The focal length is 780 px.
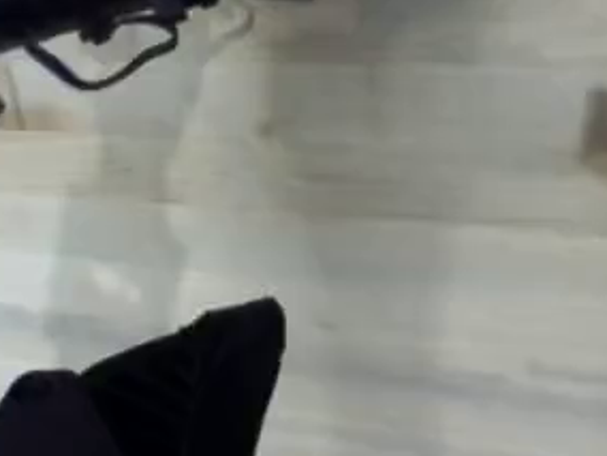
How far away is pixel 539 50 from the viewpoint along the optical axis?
40.0cm

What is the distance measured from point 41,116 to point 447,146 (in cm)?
30.0

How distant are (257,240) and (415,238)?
0.112 meters

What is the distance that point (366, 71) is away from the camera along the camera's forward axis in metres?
0.454

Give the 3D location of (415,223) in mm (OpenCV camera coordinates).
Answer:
(67, -3, 463)

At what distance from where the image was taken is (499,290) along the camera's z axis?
0.446 meters

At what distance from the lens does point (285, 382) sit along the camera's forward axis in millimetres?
545

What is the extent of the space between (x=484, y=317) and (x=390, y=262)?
6.7 cm

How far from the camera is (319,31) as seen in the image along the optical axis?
46.3cm

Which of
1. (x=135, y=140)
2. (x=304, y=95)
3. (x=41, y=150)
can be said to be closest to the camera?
(x=304, y=95)

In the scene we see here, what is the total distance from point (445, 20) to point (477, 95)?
4.3 cm

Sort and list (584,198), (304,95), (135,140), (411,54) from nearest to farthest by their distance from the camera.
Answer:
(584,198), (411,54), (304,95), (135,140)

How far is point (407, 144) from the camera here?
45.3 cm

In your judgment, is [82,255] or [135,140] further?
[82,255]

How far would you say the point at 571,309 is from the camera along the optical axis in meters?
0.426

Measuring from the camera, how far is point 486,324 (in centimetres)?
45.6

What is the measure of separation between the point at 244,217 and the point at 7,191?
20.4cm

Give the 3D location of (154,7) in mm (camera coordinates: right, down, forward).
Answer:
(-65, -99, 379)

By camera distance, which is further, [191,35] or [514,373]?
[191,35]

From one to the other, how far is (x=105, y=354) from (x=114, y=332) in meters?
0.022

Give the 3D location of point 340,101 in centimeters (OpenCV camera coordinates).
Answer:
(2.3, -7.4, 46.8)

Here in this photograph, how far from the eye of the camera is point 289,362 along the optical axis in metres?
0.539

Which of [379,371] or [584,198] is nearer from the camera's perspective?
[584,198]
